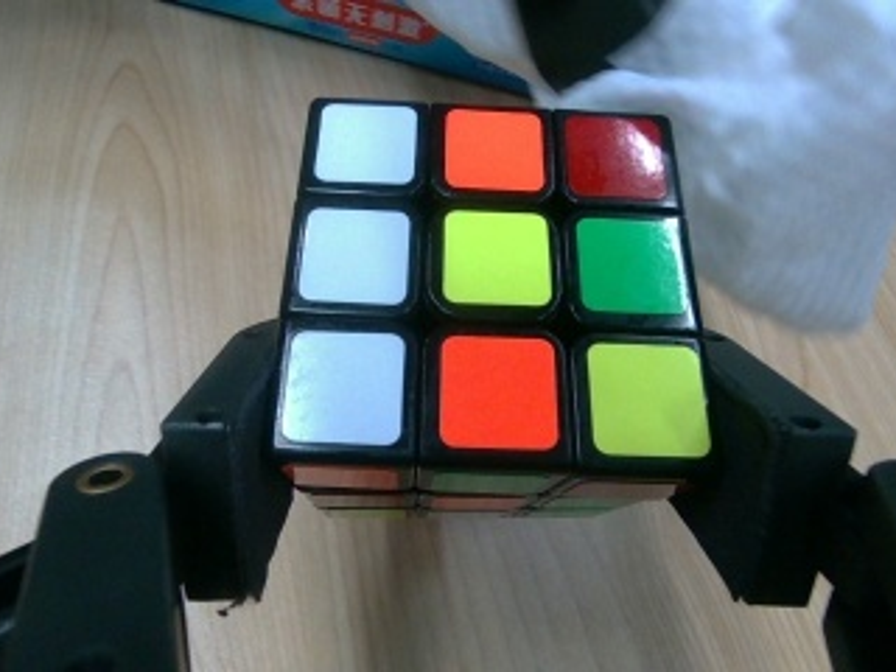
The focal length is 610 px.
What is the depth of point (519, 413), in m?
0.068
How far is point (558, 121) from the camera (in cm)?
8.4
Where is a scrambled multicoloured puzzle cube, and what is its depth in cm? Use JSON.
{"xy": [494, 396], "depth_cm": 6.8}
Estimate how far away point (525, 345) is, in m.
0.071
